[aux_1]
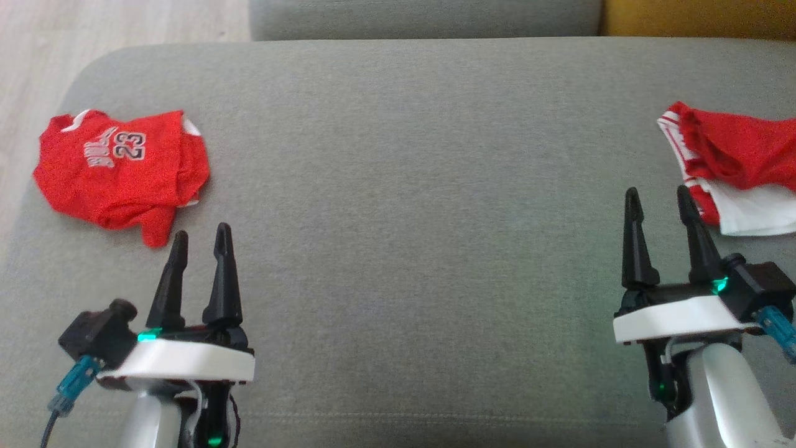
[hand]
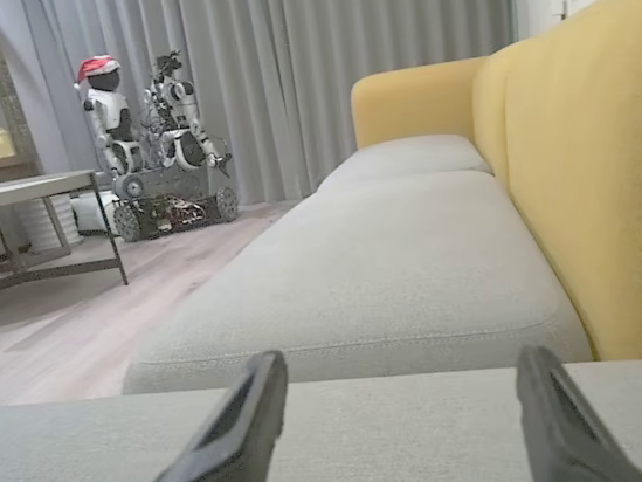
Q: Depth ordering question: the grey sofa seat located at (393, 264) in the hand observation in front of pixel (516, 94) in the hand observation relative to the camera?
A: Yes.
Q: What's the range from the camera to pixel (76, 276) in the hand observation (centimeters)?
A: 274 cm, roughly.
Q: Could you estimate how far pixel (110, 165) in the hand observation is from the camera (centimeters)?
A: I'd estimate 374 cm.
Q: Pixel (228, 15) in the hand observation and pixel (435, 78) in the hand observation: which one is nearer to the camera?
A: Pixel (435, 78) in the hand observation is closer to the camera.
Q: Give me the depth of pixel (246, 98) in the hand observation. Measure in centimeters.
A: Roughly 384 cm.
